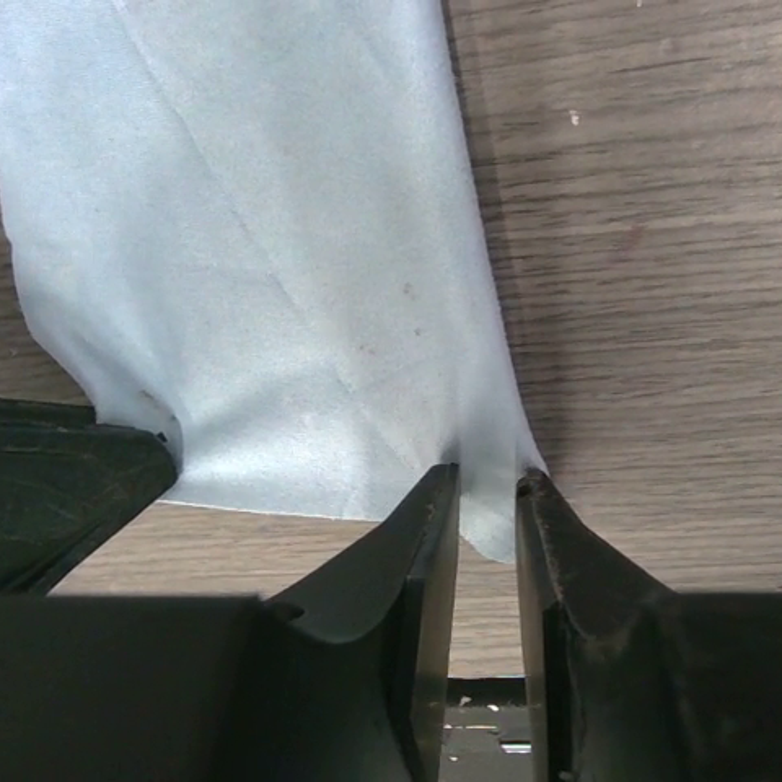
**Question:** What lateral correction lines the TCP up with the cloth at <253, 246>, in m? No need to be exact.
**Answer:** Left by 0.04m

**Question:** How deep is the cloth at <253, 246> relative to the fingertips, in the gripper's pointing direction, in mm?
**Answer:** 22mm

